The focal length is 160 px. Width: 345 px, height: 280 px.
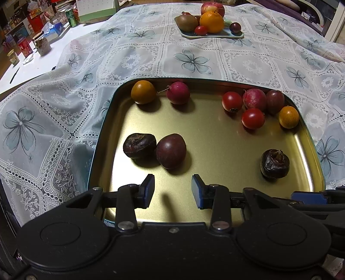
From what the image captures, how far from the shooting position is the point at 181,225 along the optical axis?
0.062m

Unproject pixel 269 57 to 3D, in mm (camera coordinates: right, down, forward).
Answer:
(242, -212, 315)

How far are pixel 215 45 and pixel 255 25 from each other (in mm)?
241

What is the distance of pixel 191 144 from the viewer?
22.1cm

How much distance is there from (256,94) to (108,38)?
471 millimetres

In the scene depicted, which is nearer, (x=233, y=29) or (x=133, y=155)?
(x=133, y=155)

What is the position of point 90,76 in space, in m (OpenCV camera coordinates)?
(-0.196, -0.151, 0.318)

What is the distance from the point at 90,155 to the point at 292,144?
31.1cm

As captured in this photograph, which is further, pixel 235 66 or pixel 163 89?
pixel 235 66

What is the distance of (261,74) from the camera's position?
28.5 centimetres

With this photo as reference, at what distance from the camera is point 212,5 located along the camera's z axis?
338 millimetres

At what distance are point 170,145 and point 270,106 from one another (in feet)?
0.614

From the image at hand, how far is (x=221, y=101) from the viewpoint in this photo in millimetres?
256

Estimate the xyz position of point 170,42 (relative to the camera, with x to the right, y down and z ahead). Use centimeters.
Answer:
(-0.8, -22.6, 32.2)

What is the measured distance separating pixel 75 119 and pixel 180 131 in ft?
0.580

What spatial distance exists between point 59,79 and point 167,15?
396mm

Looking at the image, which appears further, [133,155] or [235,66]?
[235,66]

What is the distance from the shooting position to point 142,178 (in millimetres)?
197

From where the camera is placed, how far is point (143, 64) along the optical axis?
286 millimetres

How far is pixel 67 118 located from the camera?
21.9 centimetres

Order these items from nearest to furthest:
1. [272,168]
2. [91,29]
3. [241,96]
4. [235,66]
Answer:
[272,168] → [241,96] → [235,66] → [91,29]

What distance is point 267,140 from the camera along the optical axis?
0.730 ft

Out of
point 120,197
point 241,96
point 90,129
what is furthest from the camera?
point 241,96
